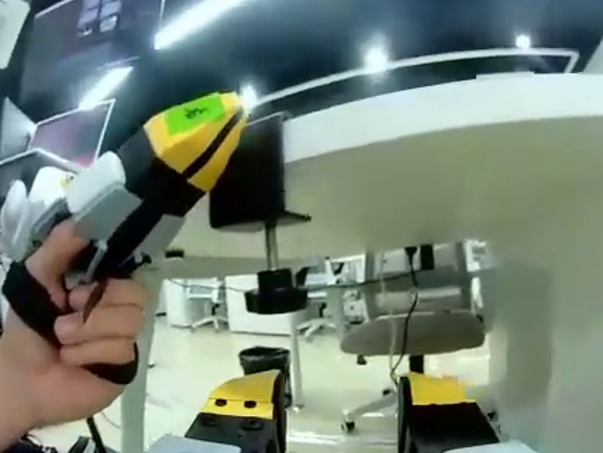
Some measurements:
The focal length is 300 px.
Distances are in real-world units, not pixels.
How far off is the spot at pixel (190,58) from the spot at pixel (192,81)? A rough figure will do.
40 cm
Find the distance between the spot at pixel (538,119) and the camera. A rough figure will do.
10 cm
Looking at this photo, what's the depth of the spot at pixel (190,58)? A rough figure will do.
273 cm
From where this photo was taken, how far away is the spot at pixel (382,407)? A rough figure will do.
101 cm
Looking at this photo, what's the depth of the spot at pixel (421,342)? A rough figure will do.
83 cm
